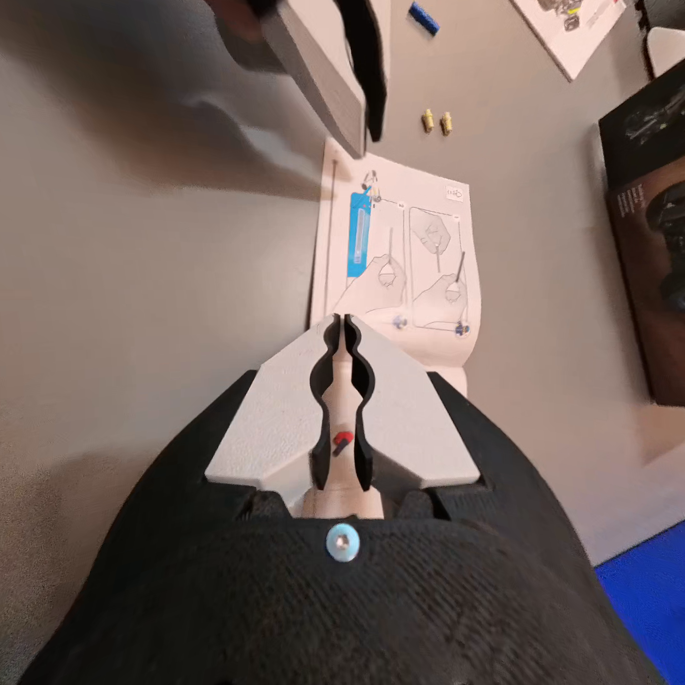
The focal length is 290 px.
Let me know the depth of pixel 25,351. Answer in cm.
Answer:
It's about 12.0 centimeters away.
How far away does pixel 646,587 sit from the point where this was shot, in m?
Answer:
Roughly 0.188 meters from the viewpoint.
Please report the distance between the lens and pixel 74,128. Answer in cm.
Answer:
I'd estimate 13.2 centimeters.
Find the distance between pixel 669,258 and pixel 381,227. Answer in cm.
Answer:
Roughly 23.4 centimeters.
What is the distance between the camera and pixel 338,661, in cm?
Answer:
Close to 3.8 centimeters.
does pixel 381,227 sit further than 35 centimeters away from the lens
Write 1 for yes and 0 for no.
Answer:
0
